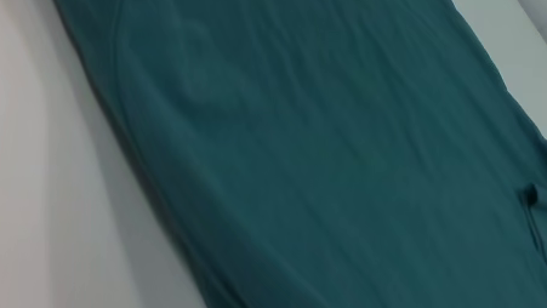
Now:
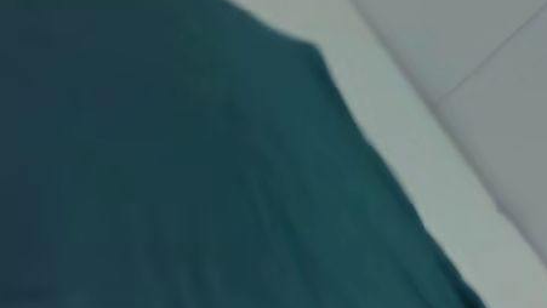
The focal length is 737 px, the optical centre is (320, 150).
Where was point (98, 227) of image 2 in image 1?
[235, 39]
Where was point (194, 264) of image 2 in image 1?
[315, 90]
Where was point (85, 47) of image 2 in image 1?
out of view
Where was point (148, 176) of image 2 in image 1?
[276, 13]
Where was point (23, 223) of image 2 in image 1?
[176, 19]
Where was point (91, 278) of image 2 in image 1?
[231, 74]
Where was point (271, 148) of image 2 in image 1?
[383, 21]
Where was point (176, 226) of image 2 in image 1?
[299, 57]
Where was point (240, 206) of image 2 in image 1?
[355, 58]
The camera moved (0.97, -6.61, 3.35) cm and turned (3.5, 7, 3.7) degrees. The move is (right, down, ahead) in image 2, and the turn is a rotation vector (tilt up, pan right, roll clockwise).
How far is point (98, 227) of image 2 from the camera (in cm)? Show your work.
Same point in image 1: (235, 39)
Lens distortion: small
Corrected for the turn = (235, 39) rotated by (-3.5, -7, -3.7) degrees = (137, 91)
Disparity in y = 91 − 227 = -136 px
Pixels from centre = 91 − 150 = -59 px
Depth = (focal length × move down − pixels from centre × move ahead) / disparity = (737 × (-6.61) − (-59) × 3.35) / (-136) = (-4871.57 − (-197.65)) / (-136) = -4673.92 / (-136) = 34.4 cm
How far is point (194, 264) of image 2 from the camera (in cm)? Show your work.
Same point in image 1: (315, 90)
Lens distortion: small
Corrected for the turn = (315, 90) rotated by (-3.5, -7, -3.7) degrees = (222, 138)
Disparity in y = 138 − 264 = -126 px
Pixels from centre = 138 − 150 = -12 px
Depth = (focal length × move down − pixels from centre × move ahead) / disparity = (737 × (-6.61) − (-12) × 3.35) / (-126) = (-4871.57 − (-40.2)) / (-126) = -4831.37 / (-126) = 38.3 cm
